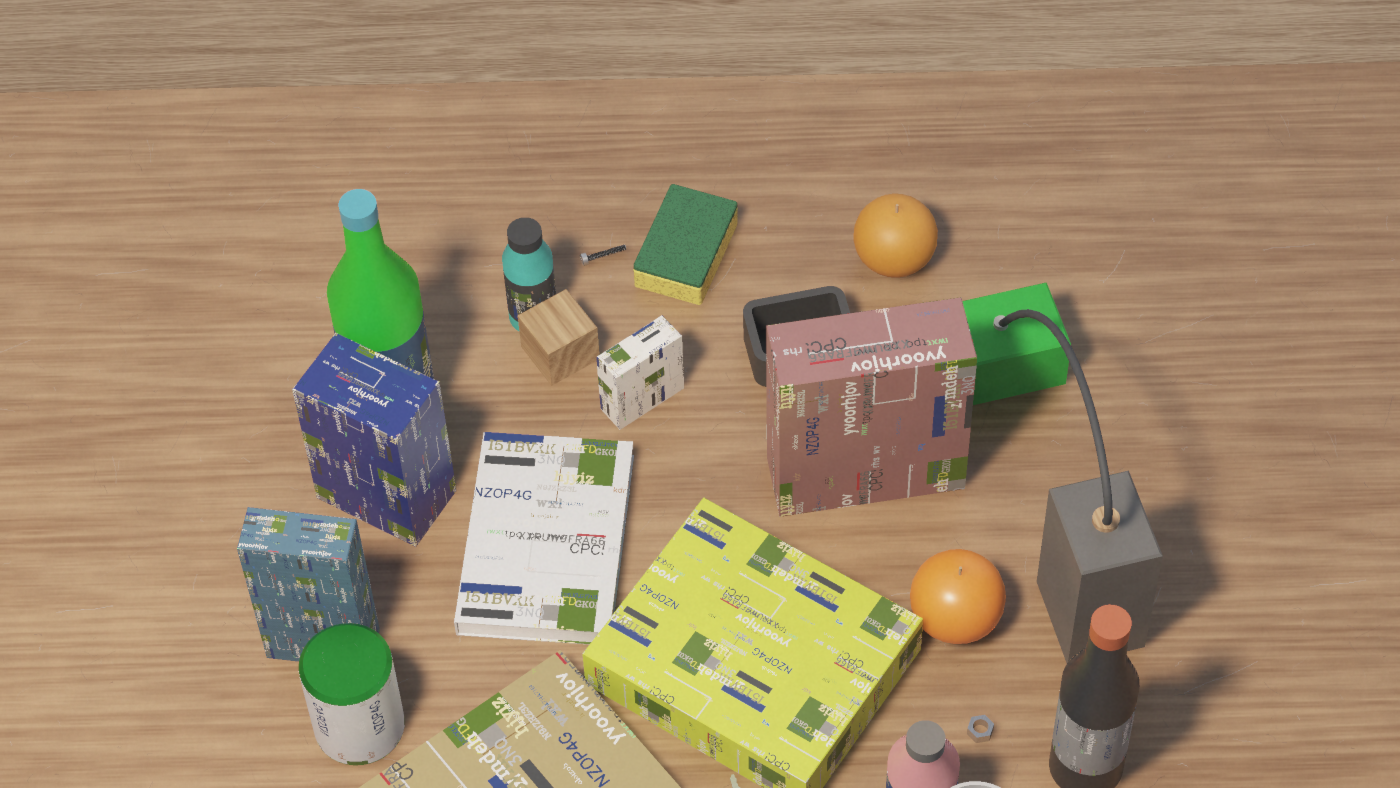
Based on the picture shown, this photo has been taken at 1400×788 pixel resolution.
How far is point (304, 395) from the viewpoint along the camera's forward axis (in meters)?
2.562

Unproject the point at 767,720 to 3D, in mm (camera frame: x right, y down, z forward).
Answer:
(54, 260, 2517)

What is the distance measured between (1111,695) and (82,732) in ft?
2.752

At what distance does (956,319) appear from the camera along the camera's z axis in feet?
8.376

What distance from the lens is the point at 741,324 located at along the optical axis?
2797 mm

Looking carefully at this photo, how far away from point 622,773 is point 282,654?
12.15 inches

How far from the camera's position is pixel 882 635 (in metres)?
2.558

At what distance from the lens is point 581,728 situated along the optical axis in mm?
2545

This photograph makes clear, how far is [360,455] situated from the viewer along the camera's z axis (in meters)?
2.593

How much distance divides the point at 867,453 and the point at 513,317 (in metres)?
0.363

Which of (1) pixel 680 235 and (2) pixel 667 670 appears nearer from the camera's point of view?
(2) pixel 667 670

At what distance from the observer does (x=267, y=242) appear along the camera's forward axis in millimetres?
2858

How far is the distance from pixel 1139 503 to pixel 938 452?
7.98 inches

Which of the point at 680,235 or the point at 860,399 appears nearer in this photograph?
the point at 860,399

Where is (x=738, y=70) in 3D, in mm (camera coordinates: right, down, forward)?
(47, -396, 3867)

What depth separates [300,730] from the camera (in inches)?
101.56

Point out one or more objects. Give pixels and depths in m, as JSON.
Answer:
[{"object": "bolt", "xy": [600, 254], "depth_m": 2.834}]

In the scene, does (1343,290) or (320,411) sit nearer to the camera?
(320,411)
